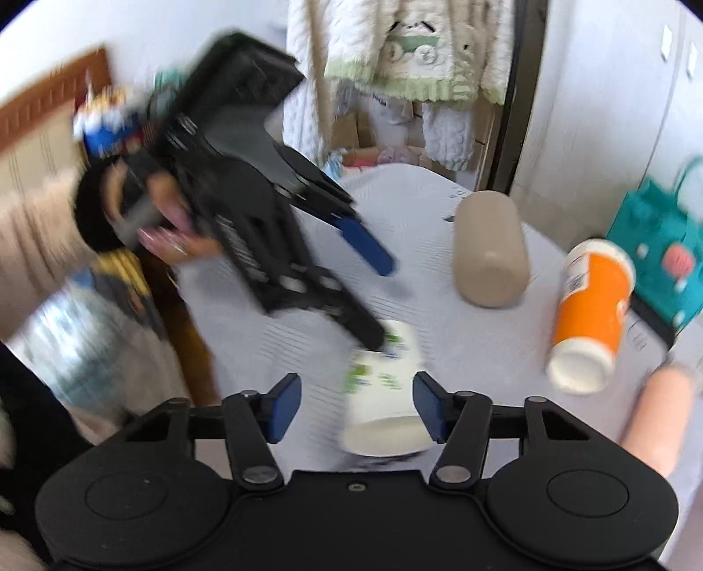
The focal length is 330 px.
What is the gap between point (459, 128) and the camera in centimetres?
86.0

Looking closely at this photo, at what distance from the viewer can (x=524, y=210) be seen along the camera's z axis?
86.3 centimetres

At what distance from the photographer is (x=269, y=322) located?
29.3cm

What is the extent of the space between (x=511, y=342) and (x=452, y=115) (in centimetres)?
83.6

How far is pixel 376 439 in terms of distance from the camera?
0.729ft

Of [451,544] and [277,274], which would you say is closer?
[451,544]

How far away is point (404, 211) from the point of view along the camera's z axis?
40.5cm

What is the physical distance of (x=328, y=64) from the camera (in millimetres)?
550

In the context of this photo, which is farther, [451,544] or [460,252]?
[460,252]

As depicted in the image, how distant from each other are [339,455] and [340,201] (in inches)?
7.38

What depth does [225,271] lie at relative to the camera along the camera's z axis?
33.3cm

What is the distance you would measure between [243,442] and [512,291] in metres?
0.27

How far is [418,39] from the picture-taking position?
0.50 m

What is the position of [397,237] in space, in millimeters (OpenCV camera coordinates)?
(49, -79, 371)

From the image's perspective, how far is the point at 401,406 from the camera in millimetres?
181

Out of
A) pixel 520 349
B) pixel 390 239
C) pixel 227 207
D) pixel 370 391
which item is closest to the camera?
pixel 227 207

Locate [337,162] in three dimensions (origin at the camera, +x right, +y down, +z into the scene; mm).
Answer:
(-65, -531, 1133)

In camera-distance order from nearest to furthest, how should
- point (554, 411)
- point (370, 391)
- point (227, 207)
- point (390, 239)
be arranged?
point (554, 411) < point (227, 207) < point (370, 391) < point (390, 239)

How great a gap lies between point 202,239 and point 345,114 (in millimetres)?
1341

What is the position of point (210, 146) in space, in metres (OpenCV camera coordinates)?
(-0.075, -0.083, 0.144)

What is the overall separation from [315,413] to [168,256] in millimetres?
158

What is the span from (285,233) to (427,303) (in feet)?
0.61

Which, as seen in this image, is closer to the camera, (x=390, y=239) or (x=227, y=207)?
(x=227, y=207)
